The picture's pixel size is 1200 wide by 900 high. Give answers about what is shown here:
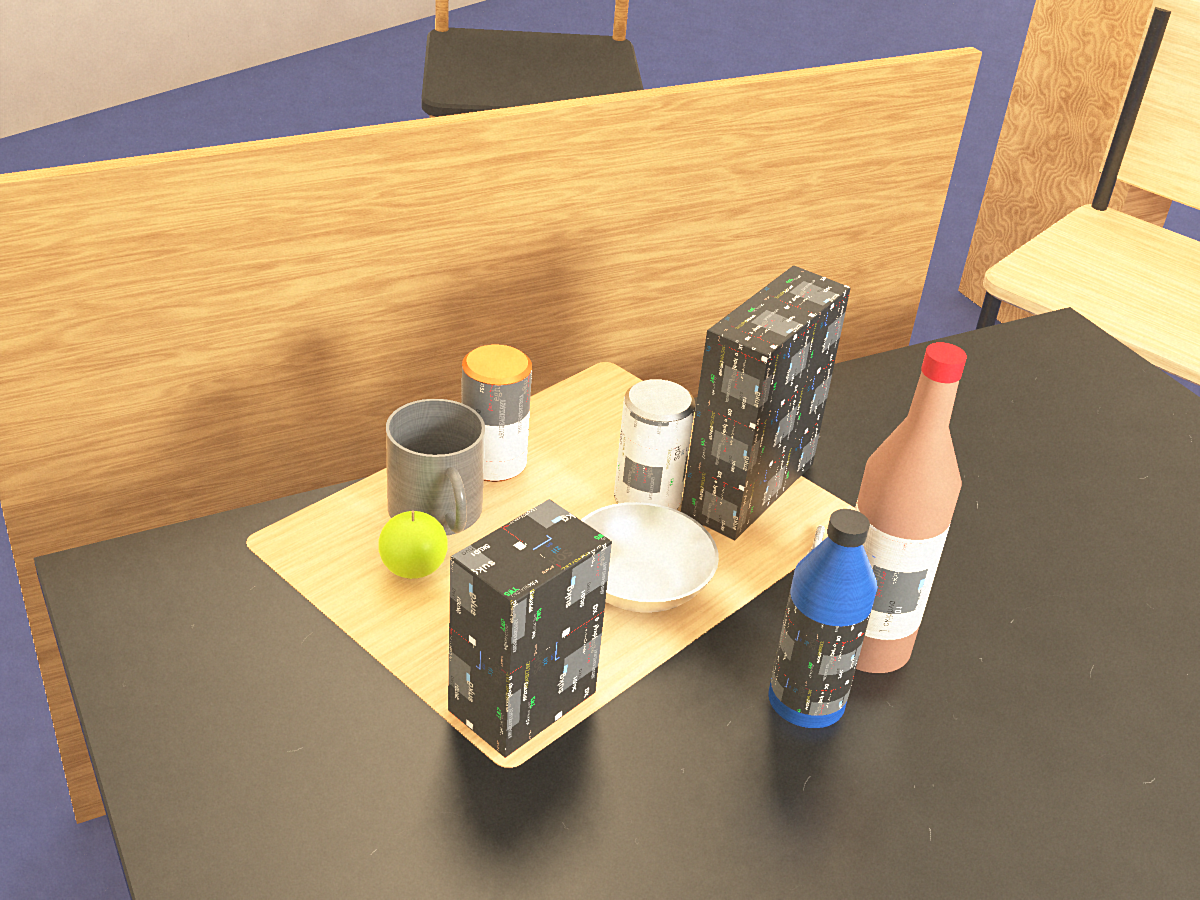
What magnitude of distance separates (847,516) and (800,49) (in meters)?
3.545

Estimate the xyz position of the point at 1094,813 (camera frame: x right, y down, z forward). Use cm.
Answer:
(38.6, 28.3, 106.8)

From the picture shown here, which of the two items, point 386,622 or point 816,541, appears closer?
point 386,622

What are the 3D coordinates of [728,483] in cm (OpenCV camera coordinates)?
(11.9, 3.1, 126.6)

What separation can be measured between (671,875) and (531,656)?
188mm

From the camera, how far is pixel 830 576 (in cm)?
103.4

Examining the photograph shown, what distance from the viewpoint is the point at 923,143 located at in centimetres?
181.0

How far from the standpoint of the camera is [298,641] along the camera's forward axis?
1.150 meters

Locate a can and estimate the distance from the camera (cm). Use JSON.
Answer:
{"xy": [500, 406], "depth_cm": 128.2}

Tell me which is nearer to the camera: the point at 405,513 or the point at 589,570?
the point at 589,570

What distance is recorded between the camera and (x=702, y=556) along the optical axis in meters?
1.235

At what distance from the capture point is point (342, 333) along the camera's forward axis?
154.9 centimetres

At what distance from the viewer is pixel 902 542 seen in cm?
108.5

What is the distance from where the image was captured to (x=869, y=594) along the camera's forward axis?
1.045m

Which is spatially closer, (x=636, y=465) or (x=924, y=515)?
(x=924, y=515)

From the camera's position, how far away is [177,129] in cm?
348.6

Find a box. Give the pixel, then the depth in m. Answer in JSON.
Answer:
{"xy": [526, 624], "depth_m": 0.993}

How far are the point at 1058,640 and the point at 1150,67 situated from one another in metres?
1.437

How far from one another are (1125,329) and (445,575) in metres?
1.335
